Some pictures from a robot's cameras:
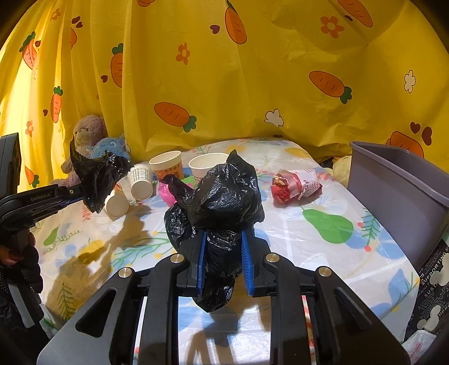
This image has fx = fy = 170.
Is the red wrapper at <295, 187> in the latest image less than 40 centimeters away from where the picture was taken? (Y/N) Y
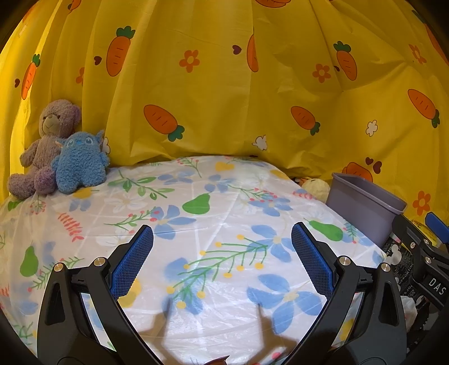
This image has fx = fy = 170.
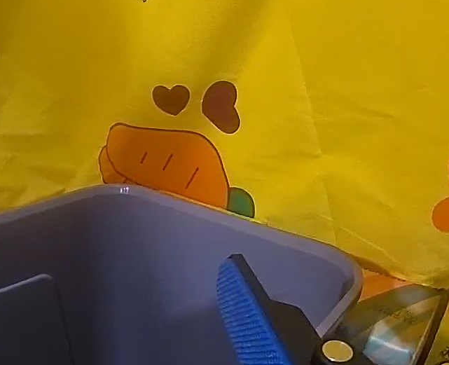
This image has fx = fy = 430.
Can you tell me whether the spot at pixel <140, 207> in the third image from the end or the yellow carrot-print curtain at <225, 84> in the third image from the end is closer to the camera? The spot at pixel <140, 207> in the third image from the end
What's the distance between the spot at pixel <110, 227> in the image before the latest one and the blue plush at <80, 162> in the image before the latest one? Approx. 24.7 centimeters
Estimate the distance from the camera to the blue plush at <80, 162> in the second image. Approx. 35.5 centimeters
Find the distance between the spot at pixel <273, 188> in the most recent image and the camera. Approx. 41.0 centimeters
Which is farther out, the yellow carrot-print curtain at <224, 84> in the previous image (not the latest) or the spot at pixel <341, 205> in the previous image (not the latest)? The yellow carrot-print curtain at <224, 84> in the previous image (not the latest)
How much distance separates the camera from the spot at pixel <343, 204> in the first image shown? Approx. 23.0 centimeters
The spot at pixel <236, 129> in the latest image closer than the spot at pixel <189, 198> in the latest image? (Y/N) Y
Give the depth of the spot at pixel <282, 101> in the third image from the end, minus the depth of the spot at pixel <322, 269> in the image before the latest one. 40.3 centimeters
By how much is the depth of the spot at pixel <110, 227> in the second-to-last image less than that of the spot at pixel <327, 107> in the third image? 7.7 centimeters
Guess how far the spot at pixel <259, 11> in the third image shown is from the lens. Approx. 34.0 centimeters
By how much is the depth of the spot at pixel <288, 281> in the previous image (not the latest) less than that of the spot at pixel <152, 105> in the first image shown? 34.0 centimeters
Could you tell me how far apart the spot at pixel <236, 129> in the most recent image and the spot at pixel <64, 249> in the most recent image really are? Approx. 19.3 centimeters
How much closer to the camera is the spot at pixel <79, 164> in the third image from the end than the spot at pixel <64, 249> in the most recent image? 17.2 centimeters
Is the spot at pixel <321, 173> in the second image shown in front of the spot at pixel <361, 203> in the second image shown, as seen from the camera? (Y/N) N
